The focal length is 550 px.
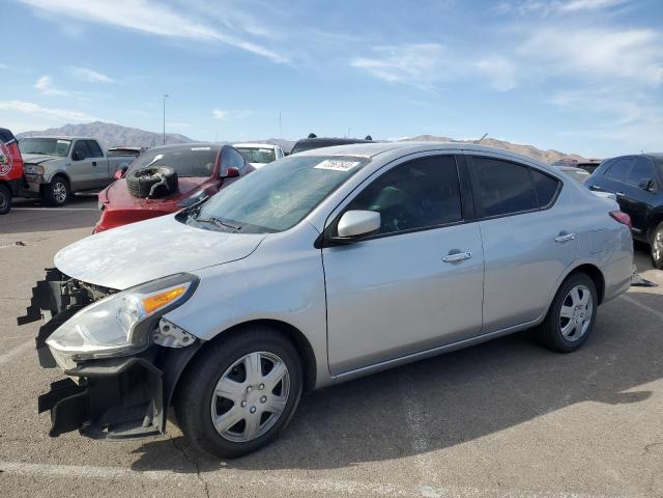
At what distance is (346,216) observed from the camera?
3195 mm

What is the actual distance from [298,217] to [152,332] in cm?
110

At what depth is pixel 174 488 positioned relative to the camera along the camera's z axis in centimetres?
274

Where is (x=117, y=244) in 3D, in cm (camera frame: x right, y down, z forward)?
(-133, -3, 342)

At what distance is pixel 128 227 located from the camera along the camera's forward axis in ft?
12.7

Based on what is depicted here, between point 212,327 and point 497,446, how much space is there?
178 cm

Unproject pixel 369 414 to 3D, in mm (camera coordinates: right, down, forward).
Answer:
(244, 1064, 3555)

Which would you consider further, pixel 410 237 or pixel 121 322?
pixel 410 237

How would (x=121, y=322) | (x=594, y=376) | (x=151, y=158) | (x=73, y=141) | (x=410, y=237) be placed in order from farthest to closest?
1. (x=73, y=141)
2. (x=151, y=158)
3. (x=594, y=376)
4. (x=410, y=237)
5. (x=121, y=322)

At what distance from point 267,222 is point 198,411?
1199mm

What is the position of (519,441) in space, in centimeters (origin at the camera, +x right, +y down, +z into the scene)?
(111, 113, 325)

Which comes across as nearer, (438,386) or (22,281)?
(438,386)

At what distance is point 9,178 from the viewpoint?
506 inches

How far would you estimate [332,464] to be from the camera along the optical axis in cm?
299

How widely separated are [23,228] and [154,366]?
9854mm

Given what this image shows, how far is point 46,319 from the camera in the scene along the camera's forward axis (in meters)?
3.40

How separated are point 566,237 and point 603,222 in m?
0.58

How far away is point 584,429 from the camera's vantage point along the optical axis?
11.2 ft

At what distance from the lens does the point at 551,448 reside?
318cm

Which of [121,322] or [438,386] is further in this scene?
[438,386]

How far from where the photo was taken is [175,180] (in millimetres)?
6824

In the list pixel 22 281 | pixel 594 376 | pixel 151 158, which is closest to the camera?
pixel 594 376

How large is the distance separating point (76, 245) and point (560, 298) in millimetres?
3655
